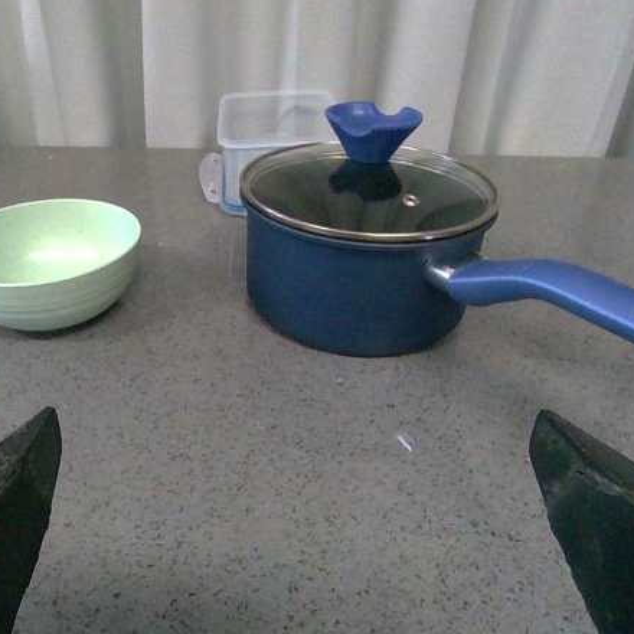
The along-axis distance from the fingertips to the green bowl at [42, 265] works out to 31.7 centimeters.
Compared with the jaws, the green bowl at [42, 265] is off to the left.
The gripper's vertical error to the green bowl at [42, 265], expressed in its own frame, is 13.1 centimeters down.
